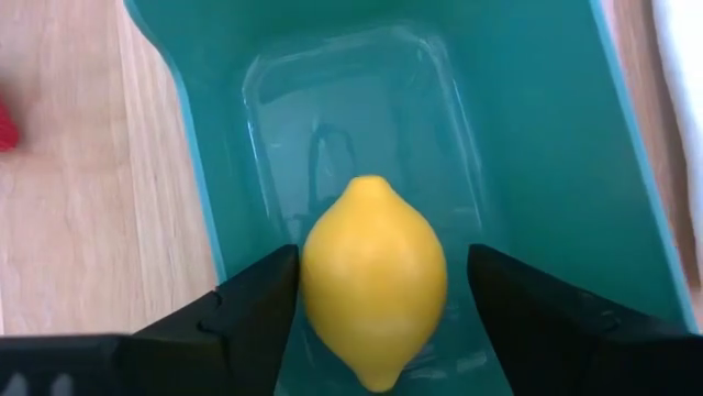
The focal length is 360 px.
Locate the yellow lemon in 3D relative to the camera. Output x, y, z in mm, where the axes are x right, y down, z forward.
(5, 20, 89)
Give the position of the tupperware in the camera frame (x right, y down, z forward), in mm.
(53, -21, 108)
